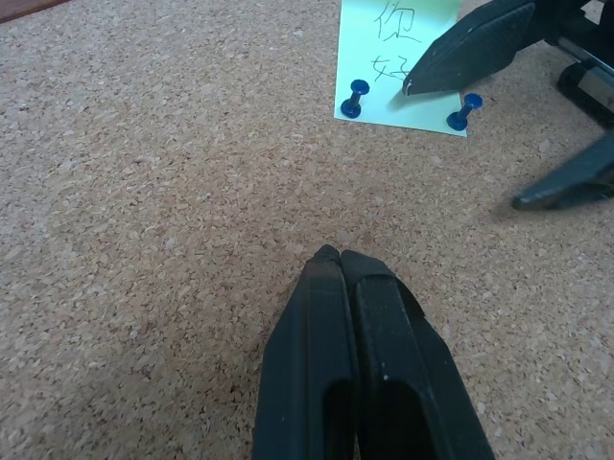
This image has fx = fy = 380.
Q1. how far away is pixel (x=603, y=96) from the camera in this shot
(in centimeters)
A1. About 15.1 cm.

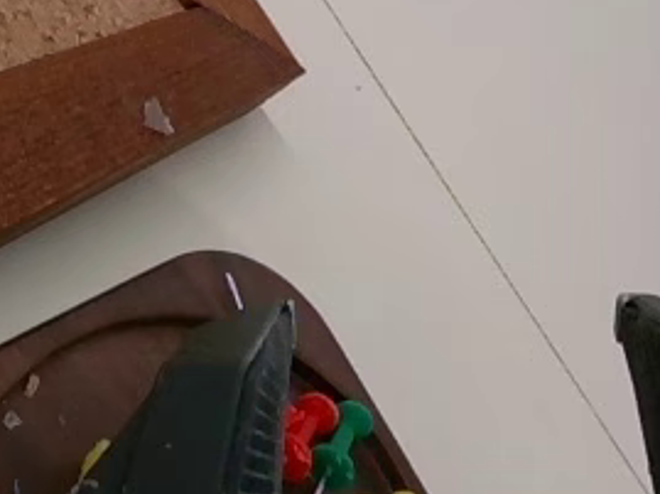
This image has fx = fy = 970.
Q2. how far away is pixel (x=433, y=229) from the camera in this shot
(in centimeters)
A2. About 24.7 cm.

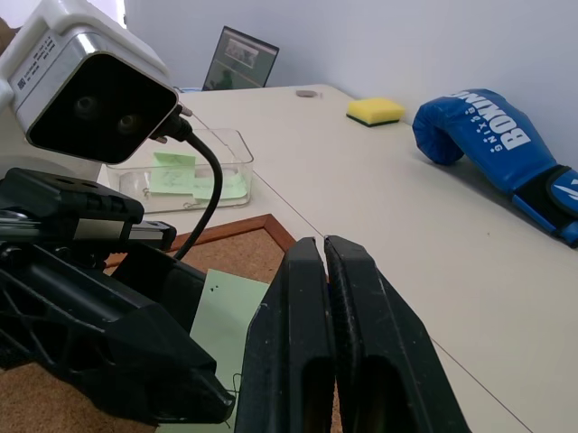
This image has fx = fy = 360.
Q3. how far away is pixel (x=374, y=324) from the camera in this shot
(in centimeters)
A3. About 6.2 cm.

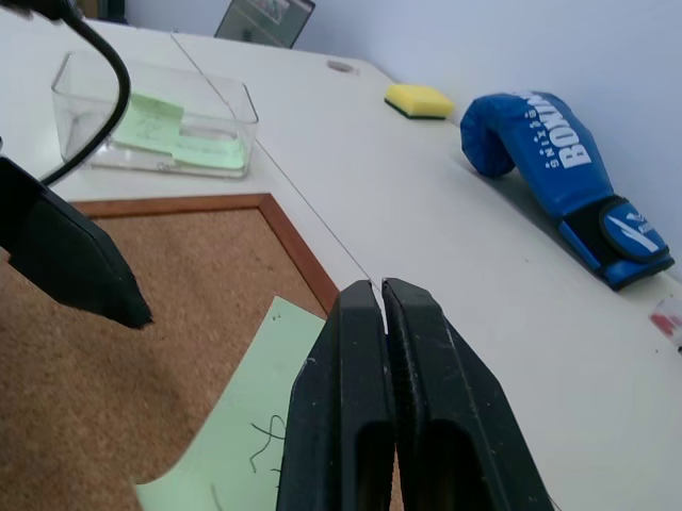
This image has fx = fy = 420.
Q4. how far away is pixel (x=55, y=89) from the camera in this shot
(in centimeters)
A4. About 30.1 cm.

